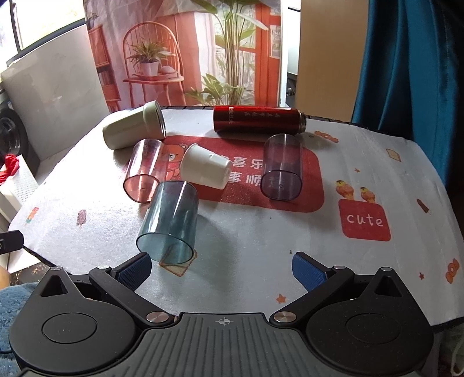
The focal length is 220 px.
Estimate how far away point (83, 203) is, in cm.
35.0
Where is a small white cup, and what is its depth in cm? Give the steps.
Position in the image: (202, 166)
Opposite edges: (182, 159), (228, 176)
Size in pixels = sqrt((228 - 182)**2 + (176 - 159)**2) = 49 px
Real size ~ 7.5 cm
Distance = focal length * real size / size in pixels = 220 * 7.5 / 49 = 33.7 cm
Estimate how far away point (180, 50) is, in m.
0.855
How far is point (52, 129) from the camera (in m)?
1.363
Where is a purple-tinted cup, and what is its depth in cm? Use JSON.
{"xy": [281, 178], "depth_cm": 29.7}
